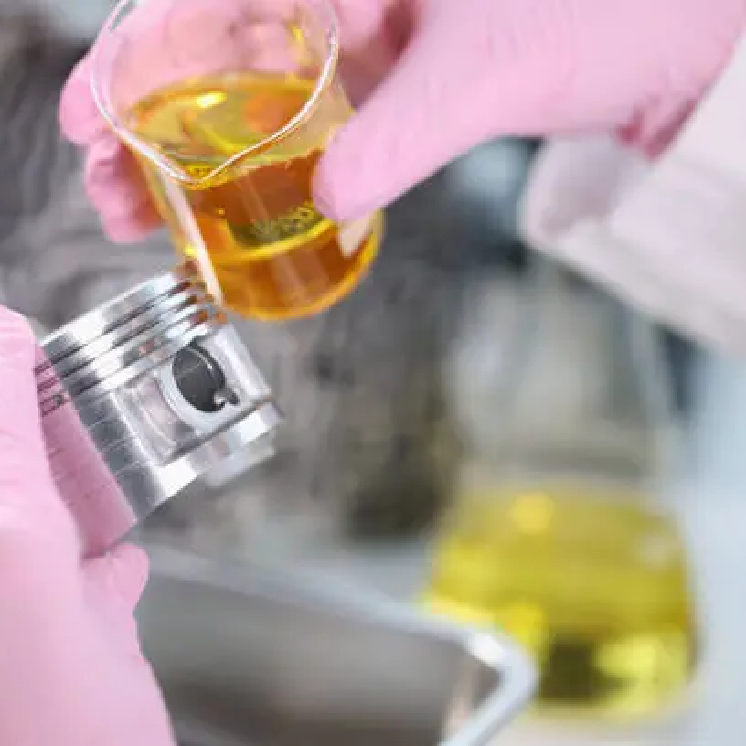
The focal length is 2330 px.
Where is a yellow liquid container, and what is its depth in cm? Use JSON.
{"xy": [571, 500], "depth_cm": 78.9}
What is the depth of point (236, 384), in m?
0.56
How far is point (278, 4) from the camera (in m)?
0.62
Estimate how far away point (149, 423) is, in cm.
53.5
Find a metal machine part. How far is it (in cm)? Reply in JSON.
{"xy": [149, 404], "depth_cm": 53.6}
